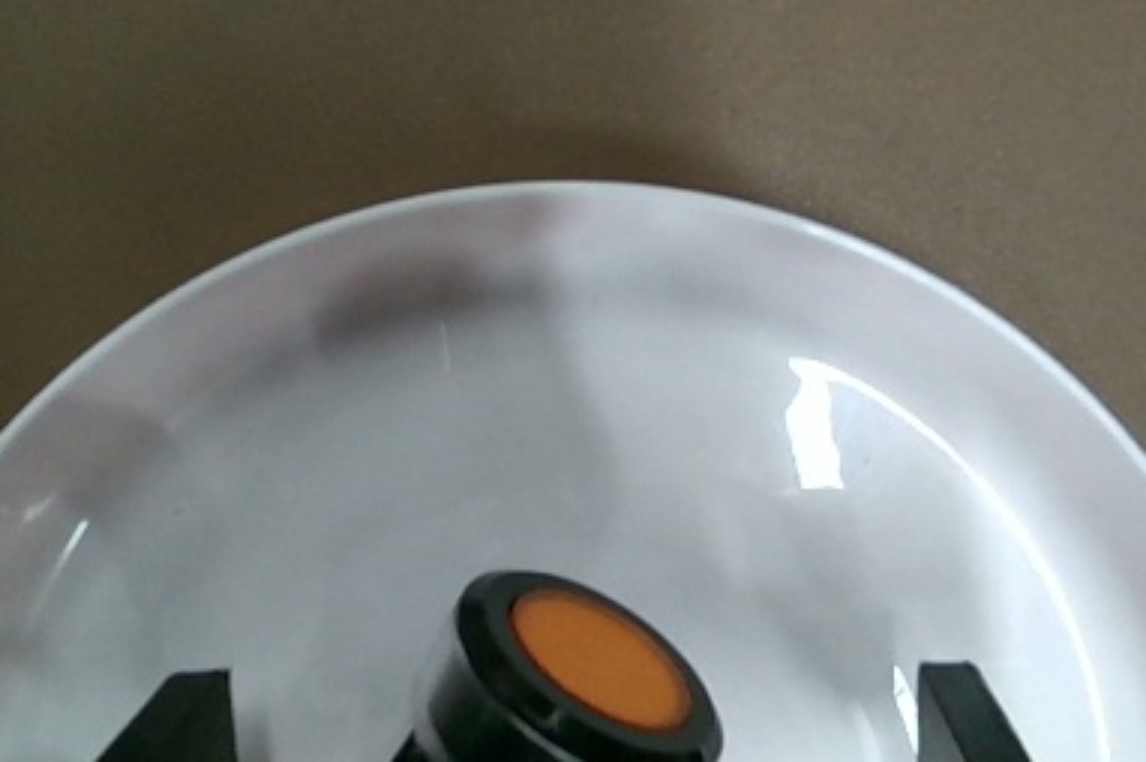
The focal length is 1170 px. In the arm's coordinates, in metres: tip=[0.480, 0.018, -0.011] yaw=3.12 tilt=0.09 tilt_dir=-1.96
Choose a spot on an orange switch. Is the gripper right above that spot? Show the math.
Orange switch: pixel (559, 727)
Where the gripper would land: (575, 688)
Error right in the picture: about 0.000 m
Error up in the picture: about 0.012 m (measured in the arm's xy plane; from this camera angle, the point appears below the landing spot)
Picture right, in the arm's axes = (cos(yaw), sin(yaw)) = (cos(3.12), sin(3.12)) = (-1.000, 0.022)
Picture up, in the arm's axes = (-sin(yaw), cos(yaw)) = (-0.022, -1.000)
Move = error right * picture right + error up * picture up = 0.000 * (-1.000, 0.022) + 0.012 * (-0.022, -1.000) = (0.000, -0.012) m
Target = tip + move = (0.480, 0.018) + (0.000, -0.012) = (0.480, 0.006) m
Length of the move = sqrt(0.000^2 + (-0.012)^2) = 0.012 m
Lined up (within 0.02 m)? 0.012 < 0.02, so yes
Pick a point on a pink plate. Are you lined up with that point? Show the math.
Pink plate: pixel (946, 445)
Where the gripper would land: (575, 688)
Error right in the picture: about 0.051 m
Error up in the picture: about 0.035 m
Picture right, in the arm's axes = (cos(yaw), sin(yaw)) = (cos(3.12), sin(3.12)) = (-1.000, 0.022)
Picture up, in the arm's axes = (-sin(yaw), cos(yaw)) = (-0.022, -1.000)
Move = error right * picture right + error up * picture up = 0.051 * (-1.000, 0.022) + 0.035 * (-0.022, -1.000) = (-0.052, -0.034) m
Target = tip + move = (0.480, 0.018) + (-0.052, -0.034) = (0.428, -0.016) m
Length of the move = sqrt((-0.052)^2 + (-0.034)^2) = 0.062 m
Lined up (within 0.02 m)? 0.062 >= 0.02, so no
